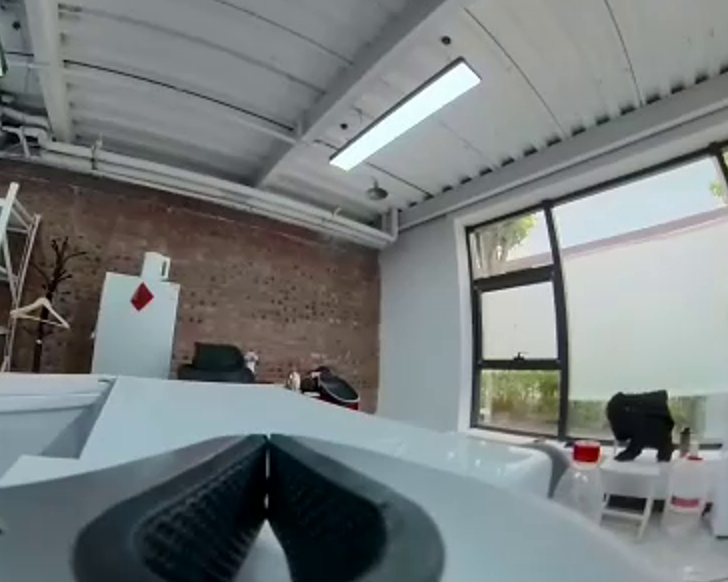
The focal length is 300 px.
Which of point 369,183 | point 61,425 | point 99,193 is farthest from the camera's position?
point 369,183

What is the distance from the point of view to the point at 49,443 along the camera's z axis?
0.22 metres

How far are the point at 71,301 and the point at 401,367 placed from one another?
11.009ft

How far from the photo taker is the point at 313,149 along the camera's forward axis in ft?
8.11

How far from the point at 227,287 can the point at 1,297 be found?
195.1 centimetres

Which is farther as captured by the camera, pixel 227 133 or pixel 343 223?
pixel 343 223

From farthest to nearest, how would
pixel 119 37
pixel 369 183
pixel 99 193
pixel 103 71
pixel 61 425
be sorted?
pixel 369 183
pixel 99 193
pixel 103 71
pixel 119 37
pixel 61 425

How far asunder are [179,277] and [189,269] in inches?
4.69

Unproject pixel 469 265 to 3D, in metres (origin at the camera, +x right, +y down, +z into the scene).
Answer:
(1.132, -0.274, 3.343)

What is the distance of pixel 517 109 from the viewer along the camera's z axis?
6.905ft

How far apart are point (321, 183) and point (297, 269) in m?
0.93

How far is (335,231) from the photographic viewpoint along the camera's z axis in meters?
3.34

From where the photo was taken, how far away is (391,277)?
12.423ft

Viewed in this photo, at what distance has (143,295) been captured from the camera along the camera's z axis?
1.58m

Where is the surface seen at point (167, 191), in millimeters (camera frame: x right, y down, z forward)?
(-1747, -948, 2270)

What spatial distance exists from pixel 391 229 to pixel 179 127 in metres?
2.47

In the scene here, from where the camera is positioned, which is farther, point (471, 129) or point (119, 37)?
point (471, 129)

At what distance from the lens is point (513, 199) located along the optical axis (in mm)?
2867

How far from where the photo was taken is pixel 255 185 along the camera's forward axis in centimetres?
270.6

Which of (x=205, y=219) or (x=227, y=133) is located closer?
(x=227, y=133)

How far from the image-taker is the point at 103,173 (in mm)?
1727

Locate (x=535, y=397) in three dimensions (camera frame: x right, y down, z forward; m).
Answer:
(1.617, 0.948, 2.728)

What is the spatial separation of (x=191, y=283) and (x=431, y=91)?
90.62 inches
